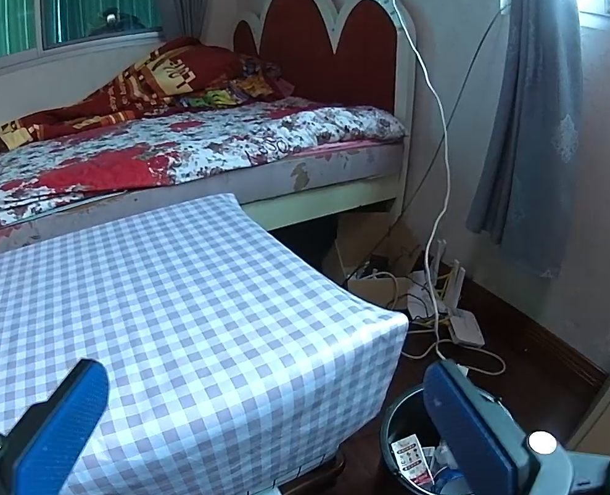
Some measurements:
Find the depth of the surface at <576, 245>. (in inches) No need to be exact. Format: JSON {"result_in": 33}
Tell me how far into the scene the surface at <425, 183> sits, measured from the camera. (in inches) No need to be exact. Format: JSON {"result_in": 49}
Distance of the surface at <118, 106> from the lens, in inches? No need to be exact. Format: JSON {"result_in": 59}
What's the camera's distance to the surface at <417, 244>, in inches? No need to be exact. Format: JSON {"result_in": 46}
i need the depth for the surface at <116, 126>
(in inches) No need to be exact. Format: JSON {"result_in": 50}
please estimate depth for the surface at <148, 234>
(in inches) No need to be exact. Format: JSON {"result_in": 26}
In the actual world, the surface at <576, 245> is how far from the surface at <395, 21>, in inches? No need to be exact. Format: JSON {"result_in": 35}
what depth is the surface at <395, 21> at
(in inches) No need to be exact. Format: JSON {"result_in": 42}
